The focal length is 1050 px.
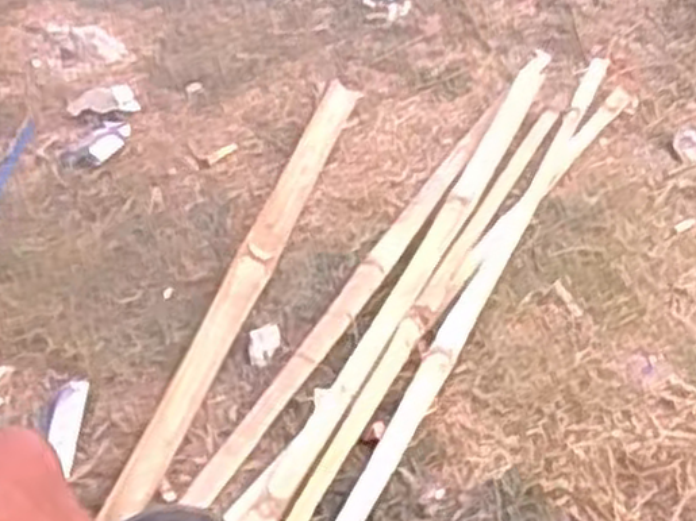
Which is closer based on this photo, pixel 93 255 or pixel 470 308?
pixel 470 308

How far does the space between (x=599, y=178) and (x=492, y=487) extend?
0.41m

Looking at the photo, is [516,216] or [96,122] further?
[96,122]

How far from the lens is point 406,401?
0.89 m

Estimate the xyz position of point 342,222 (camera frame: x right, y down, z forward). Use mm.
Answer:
(-5, -39, 1054)

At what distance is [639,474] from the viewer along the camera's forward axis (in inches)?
33.12

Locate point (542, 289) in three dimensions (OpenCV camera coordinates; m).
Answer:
(0.183, 0.027, 0.978)

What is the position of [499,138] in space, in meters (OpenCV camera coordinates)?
(0.164, -0.133, 1.131)

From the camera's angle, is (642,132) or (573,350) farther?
(642,132)

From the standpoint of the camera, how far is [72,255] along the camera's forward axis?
3.456 ft

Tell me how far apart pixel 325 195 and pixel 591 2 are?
0.51 meters

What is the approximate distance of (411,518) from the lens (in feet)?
2.69

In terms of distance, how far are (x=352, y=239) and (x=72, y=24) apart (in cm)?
52.8

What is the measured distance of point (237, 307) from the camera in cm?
97.4

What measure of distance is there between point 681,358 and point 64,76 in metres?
0.78

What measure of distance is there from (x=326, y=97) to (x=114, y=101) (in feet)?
0.80

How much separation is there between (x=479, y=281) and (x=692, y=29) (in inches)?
21.62

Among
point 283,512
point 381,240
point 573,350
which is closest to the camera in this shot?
point 283,512

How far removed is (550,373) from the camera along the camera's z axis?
2.985 feet

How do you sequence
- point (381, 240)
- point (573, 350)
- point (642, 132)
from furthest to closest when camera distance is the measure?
point (642, 132), point (381, 240), point (573, 350)

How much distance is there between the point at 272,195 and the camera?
1082 mm

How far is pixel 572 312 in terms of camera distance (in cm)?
96.3

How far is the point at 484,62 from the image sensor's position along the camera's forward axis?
49.65 inches
